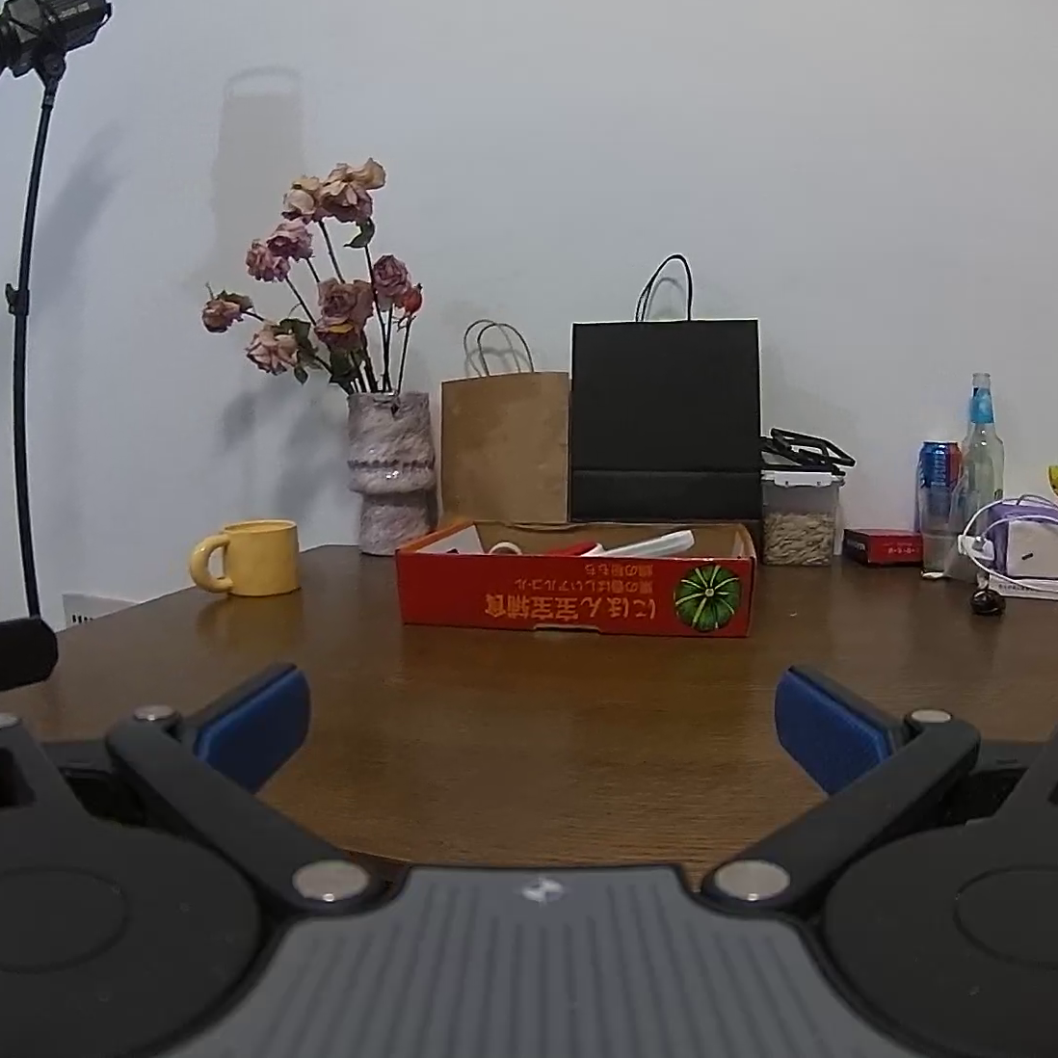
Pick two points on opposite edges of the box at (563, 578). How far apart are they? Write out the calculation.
True size ≈ 32.8 cm
Edges: (396, 576), (753, 581)
Size in the image = √((753 − 396)² + (581 − 576)²) = 357 px
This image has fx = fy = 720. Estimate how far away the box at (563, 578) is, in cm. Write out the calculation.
Distance from the camera = focal length × true size ÷ size in the image = 720 × 32.8 ÷ 357 = 66.2 cm
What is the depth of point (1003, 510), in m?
0.740
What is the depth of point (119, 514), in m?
1.321
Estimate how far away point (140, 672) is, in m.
0.515
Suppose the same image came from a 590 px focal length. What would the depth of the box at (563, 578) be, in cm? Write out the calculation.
Distance from the camera = focal length × true size ÷ size in the image = 590 × 32.8 ÷ 357 = 54.2 cm
